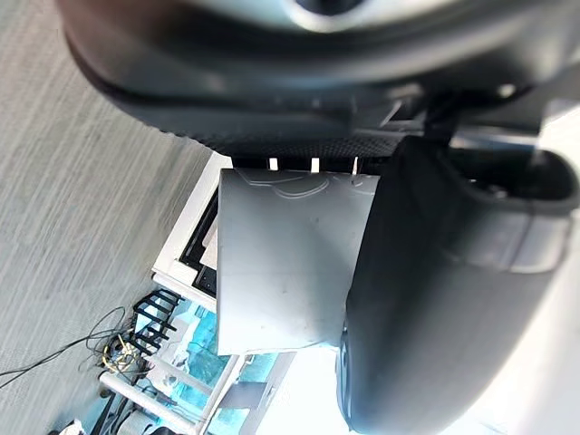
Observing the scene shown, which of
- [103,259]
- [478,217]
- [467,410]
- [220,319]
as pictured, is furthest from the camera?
[103,259]

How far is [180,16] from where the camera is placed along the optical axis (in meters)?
0.038

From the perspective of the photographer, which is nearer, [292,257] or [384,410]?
[384,410]

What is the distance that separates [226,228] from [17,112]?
866 millimetres

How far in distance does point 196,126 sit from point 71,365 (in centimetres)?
165.1

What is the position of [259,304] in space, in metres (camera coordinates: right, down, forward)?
(-0.015, 0.025, 0.092)

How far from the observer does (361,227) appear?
9.8 cm

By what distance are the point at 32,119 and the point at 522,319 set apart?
0.961 m

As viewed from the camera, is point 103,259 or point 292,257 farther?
point 103,259

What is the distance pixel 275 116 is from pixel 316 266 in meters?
0.054

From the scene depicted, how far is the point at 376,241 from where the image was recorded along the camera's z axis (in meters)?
0.064

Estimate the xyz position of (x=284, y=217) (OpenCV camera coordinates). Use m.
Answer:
(-0.007, -0.005, 0.096)

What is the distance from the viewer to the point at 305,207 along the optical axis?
0.321 feet

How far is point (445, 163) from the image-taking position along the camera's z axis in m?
0.046

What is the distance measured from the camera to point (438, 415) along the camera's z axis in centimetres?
6.4

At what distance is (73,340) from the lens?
3.750 ft

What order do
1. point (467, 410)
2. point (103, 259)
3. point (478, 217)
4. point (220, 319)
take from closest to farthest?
1. point (478, 217)
2. point (467, 410)
3. point (220, 319)
4. point (103, 259)

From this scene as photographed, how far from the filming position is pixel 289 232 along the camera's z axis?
9.5 cm

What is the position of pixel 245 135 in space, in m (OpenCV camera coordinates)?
(-0.014, -0.023, 0.064)

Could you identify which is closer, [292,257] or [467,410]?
[467,410]

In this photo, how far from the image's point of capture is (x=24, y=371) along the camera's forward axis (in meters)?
0.992

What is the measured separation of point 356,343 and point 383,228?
35 millimetres
